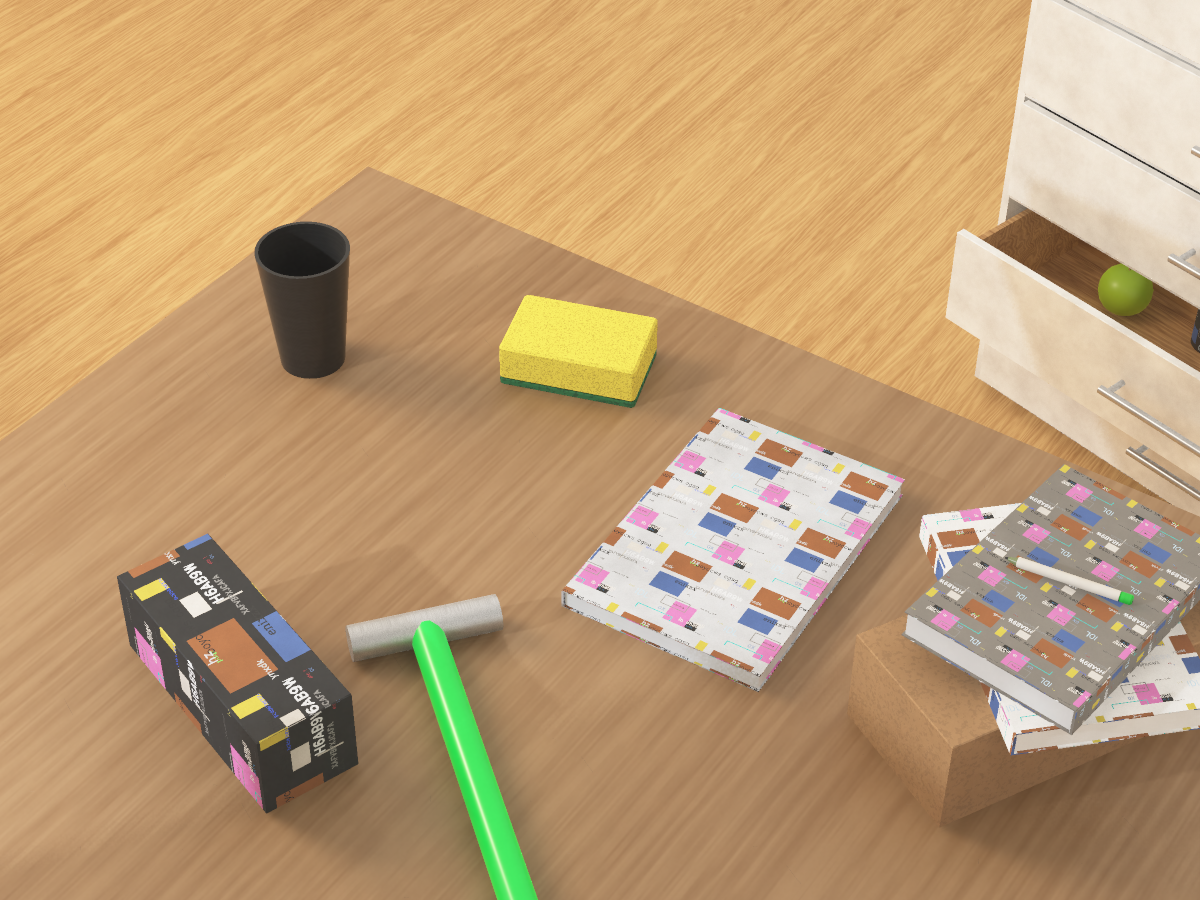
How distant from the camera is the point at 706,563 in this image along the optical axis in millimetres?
1673

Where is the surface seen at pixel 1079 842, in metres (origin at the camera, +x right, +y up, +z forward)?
(0.318, -0.261, 1.503)

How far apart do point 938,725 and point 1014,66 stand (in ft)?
7.825

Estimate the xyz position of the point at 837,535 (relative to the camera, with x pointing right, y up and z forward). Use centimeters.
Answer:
(17.8, -6.4, 169.6)

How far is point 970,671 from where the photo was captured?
1476mm

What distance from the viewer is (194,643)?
153.3cm

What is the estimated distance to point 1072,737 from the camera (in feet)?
4.773

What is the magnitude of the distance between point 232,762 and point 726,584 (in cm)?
38.1

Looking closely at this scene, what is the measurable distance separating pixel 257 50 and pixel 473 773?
2.394m

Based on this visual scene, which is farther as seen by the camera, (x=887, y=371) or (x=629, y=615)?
(x=887, y=371)

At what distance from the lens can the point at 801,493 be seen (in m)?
1.730

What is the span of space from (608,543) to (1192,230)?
48.18 inches

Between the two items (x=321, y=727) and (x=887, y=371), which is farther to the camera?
(x=887, y=371)

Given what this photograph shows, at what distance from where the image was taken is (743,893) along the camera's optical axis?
57.87 inches

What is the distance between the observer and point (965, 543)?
5.143 ft

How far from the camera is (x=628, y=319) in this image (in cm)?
185.2

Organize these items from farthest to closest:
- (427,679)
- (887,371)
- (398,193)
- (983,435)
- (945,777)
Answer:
(887,371) → (398,193) → (983,435) → (427,679) → (945,777)

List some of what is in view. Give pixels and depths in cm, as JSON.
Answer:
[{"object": "cup", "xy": [306, 295], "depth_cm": 178.4}, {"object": "pen", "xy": [1072, 580], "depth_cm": 150.1}]
